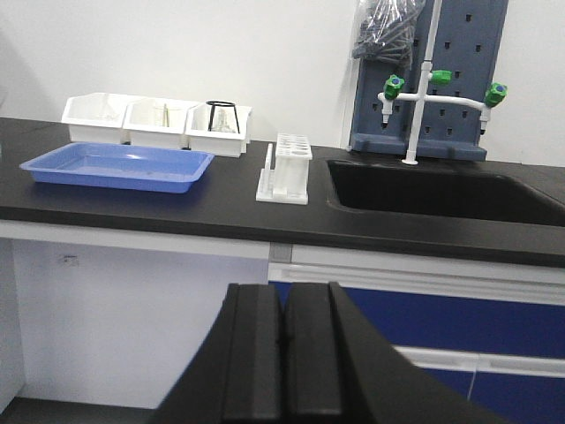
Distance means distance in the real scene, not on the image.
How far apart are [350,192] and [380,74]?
1.238 feet

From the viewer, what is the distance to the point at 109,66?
1363 mm

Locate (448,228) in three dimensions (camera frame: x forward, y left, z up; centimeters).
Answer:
(78.1, -30.1, -5.1)

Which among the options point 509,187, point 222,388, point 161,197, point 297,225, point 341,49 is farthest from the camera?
point 341,49

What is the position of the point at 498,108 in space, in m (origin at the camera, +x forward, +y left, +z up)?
(1.375, -0.684, 0.287)

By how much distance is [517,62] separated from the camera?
1332mm

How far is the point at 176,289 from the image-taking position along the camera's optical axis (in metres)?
1.17

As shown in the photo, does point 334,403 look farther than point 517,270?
No

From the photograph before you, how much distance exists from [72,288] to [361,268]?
0.82m

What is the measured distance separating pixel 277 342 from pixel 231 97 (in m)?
1.34

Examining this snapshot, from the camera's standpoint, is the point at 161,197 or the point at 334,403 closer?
the point at 334,403

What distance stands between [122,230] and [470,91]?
1079mm

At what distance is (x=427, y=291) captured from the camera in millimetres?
757

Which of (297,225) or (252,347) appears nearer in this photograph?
(252,347)

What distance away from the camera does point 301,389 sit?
80 mm

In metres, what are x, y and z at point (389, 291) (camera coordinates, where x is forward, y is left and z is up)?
(0.760, -0.190, -0.159)

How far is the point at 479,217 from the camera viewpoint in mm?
1208

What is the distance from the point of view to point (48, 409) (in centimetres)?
128.7

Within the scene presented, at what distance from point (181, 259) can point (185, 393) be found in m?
1.11

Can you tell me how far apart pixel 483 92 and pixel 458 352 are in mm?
835

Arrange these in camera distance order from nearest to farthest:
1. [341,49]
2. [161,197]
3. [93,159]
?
[161,197] < [93,159] < [341,49]

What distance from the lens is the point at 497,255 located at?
2.333ft

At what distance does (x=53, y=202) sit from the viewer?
73.9 centimetres
